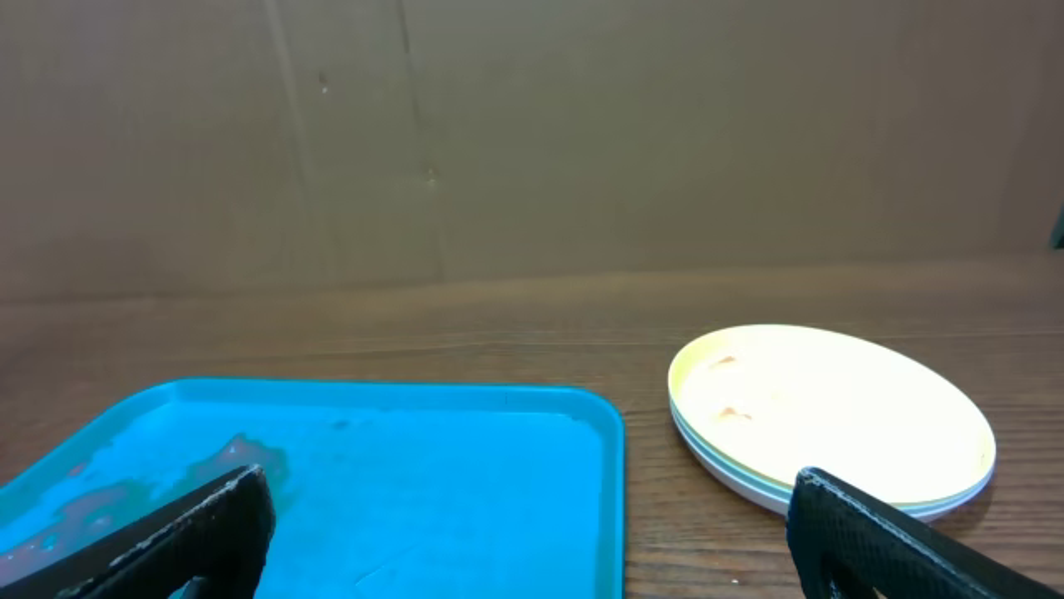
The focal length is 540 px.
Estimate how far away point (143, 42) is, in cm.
58.1
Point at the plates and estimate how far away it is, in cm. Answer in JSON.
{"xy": [832, 416], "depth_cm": 35.6}
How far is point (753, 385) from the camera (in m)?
0.39
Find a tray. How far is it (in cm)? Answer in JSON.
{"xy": [433, 483], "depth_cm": 34.7}
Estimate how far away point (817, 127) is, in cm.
54.5
